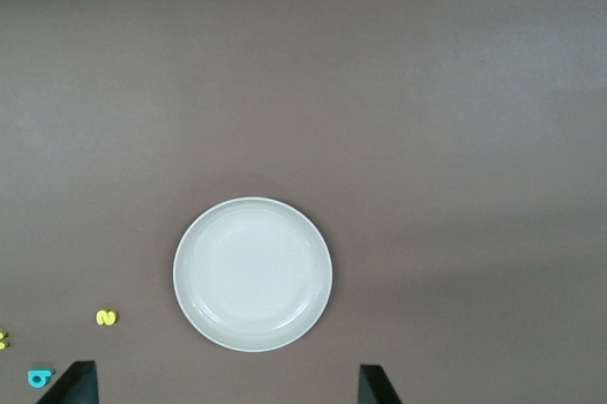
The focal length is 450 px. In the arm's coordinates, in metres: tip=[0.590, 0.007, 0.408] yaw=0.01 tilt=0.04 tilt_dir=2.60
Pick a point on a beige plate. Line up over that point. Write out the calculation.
Beige plate: at (253, 272)
Going straight down, the gripper lands at: (260, 228)
Offset right in the image ≈ -0.010 m
Offset up in the image ≈ -0.058 m
Image right, in the arm's axes = (cos(yaw), sin(yaw)) = (cos(0.01), sin(0.01)) = (1.000, 0.010)
Image up, in the arm's axes = (-sin(yaw), cos(yaw)) = (-0.010, 1.000)
Move = offset right × image right + offset up × image up = -0.010 × (1.000, 0.010) + (-0.058) × (-0.010, 1.000) = (-0.009, -0.058) m
Target = tip + move = (0.590, 0.007) + (-0.009, -0.058) = (0.581, -0.051) m
Distance to move = √((-0.009)² + (-0.058)²) = 0.059 m
Lined up before the move (within 0.02 m)? 0.059 ≥ 0.02, so no
